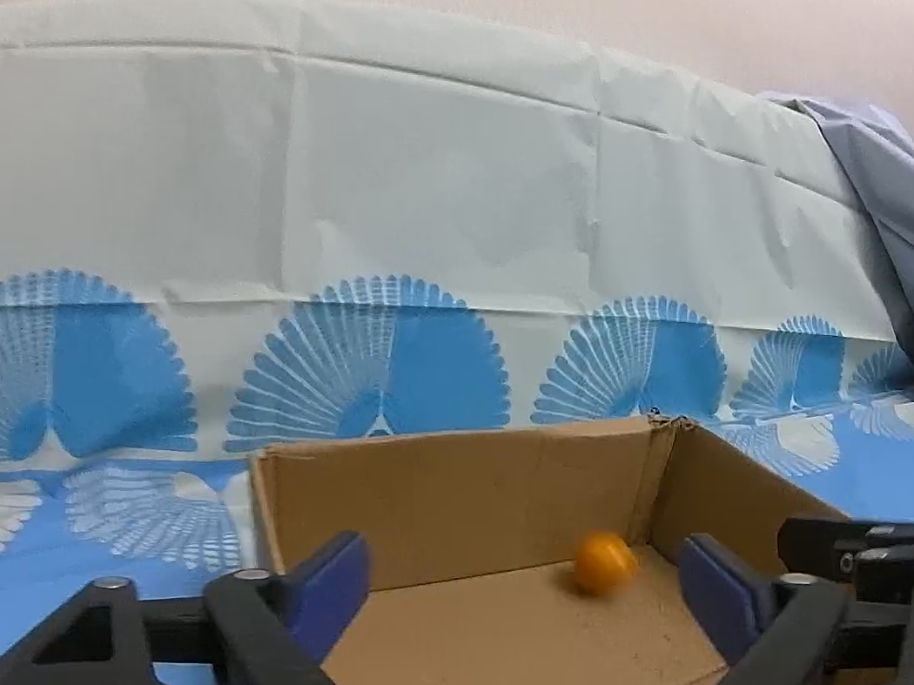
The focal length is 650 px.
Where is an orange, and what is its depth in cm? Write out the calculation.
Location: (607, 566)
Edges: (605, 532), (605, 593)
Size in the image = 593 − 532 = 61 px
True size ≈ 3.9 cm
Depth = focal length × true size / size in the image = 650 × 3.9 / 61 = 41.6 cm
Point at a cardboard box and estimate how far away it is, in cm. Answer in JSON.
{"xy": [471, 625], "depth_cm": 36.1}
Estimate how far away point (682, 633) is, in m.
0.371
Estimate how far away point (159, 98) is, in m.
0.431
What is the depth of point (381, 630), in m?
0.344
